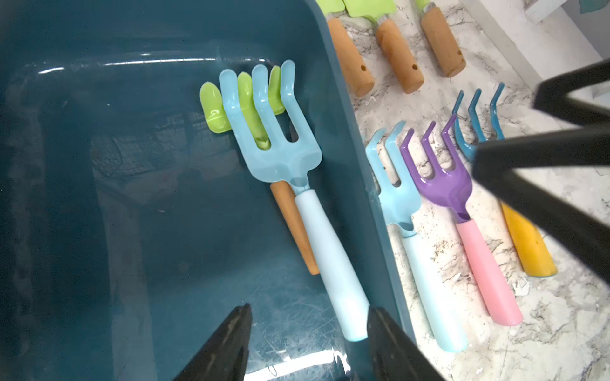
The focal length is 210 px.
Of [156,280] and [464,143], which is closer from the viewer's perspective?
[156,280]

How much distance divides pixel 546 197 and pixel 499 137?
0.26 meters

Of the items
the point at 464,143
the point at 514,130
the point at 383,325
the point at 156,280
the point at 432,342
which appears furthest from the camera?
the point at 514,130

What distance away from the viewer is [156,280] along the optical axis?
16.3 cm

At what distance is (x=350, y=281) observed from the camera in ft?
0.47

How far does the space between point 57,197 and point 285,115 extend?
7.19 inches

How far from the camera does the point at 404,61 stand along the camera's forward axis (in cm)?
23.8

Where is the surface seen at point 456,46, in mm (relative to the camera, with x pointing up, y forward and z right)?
(170, 260, 181)

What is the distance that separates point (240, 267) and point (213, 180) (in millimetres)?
73

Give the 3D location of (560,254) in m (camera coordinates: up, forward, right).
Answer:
(-0.070, 0.269, 0.319)

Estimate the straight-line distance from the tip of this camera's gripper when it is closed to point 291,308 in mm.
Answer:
97

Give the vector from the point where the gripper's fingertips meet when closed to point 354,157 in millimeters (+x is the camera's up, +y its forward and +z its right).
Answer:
(73, 50, 31)

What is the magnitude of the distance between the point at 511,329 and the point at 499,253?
7.7cm

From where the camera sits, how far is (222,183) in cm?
18.6

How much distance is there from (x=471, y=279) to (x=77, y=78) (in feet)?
1.33

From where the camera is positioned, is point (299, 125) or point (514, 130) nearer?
point (299, 125)

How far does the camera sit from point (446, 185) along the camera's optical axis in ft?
0.77

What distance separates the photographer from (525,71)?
0.998ft

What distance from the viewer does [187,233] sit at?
17.3 centimetres

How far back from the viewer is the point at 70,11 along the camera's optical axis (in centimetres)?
14.1

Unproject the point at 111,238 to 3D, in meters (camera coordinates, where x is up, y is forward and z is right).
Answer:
(-0.031, 0.159, -0.147)

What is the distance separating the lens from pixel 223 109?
0.590 ft

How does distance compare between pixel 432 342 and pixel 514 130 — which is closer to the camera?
pixel 432 342

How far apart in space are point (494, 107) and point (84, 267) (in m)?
0.44

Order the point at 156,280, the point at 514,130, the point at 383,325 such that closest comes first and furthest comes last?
the point at 383,325
the point at 156,280
the point at 514,130

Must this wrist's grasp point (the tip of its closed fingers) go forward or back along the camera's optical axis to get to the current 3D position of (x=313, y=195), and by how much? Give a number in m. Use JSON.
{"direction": "forward", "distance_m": 0.065}

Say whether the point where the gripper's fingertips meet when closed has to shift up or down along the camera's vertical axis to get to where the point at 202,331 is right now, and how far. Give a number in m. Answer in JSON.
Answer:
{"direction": "down", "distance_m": 0.049}
